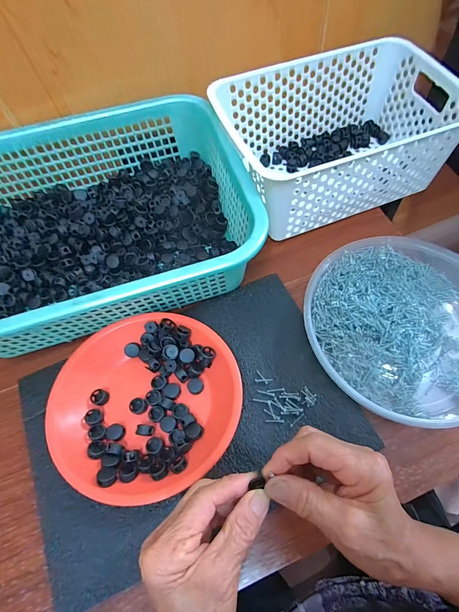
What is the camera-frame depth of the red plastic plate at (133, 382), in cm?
31.5
